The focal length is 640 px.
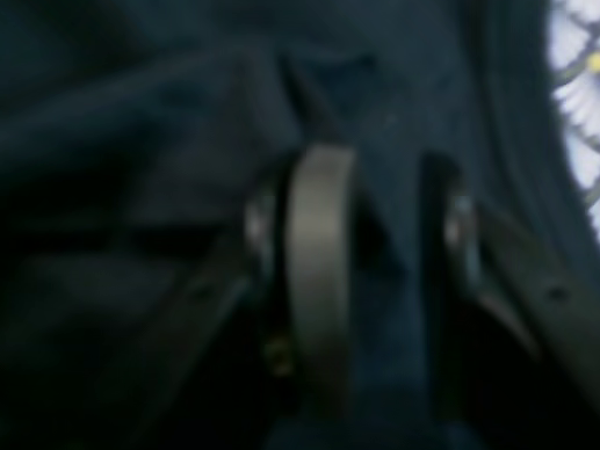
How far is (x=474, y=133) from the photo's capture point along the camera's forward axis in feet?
0.559

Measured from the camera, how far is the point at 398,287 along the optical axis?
150 millimetres

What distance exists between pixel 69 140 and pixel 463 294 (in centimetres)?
8.3

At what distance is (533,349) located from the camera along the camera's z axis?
71mm

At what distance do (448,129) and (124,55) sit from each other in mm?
83

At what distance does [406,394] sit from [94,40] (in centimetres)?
11.1

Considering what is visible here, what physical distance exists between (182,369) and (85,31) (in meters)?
0.110

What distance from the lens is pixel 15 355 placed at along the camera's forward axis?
13.4 centimetres

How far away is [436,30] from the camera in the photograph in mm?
172

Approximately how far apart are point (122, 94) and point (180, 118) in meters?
0.011

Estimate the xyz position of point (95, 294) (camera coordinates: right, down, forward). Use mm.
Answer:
(-40, 14, 133)

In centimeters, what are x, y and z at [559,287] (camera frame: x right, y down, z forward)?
(3.4, 0.8, 7.9)

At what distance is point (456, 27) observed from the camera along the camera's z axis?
0.568ft

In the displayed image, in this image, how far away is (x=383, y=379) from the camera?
0.146m

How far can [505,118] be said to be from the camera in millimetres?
172

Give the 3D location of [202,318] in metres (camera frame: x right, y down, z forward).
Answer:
(-0.012, 0.012, 0.082)

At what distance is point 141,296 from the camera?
0.435 feet

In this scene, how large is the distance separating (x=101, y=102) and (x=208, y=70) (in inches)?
0.83
